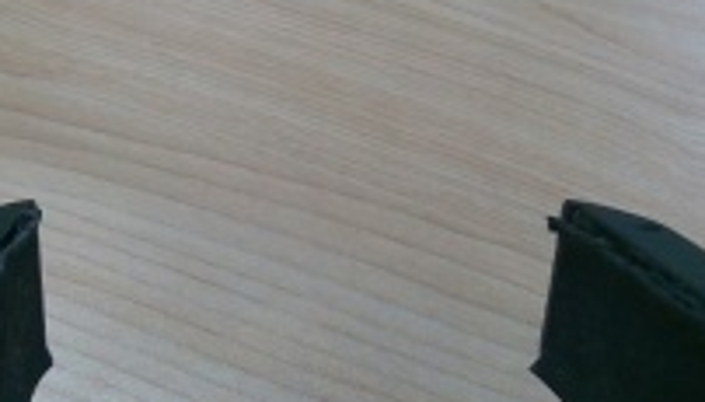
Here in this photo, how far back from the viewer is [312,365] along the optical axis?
0.165 metres

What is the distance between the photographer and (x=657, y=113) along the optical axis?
8.92 inches

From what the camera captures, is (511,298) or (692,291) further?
(511,298)

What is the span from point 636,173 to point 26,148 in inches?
6.31

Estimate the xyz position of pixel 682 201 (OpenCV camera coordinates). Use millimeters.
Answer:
(82, 0, 207)

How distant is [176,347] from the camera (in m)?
0.162

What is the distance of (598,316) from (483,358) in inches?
3.09

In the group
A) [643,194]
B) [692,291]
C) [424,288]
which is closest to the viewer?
[692,291]

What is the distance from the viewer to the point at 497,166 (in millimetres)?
207

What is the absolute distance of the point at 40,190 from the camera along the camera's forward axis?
18.3cm

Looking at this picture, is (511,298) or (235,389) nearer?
(235,389)

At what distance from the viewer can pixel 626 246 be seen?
92mm

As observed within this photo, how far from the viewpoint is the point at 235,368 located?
162mm

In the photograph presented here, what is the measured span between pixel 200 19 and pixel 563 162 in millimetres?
113

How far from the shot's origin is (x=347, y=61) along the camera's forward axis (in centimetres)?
22.6

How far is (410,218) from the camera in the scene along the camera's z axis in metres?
0.193

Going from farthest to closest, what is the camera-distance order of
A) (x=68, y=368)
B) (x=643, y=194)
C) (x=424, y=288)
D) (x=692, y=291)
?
(x=643, y=194) > (x=424, y=288) > (x=68, y=368) > (x=692, y=291)

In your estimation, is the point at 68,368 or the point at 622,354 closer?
the point at 622,354

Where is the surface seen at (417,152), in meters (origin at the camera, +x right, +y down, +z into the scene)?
(0.016, -0.013, 0.207)

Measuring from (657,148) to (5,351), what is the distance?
184 mm

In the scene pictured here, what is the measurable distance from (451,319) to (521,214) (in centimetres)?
3.7

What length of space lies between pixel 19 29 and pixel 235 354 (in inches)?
5.01

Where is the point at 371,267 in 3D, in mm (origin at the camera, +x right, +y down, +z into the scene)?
(4, 16, 182)
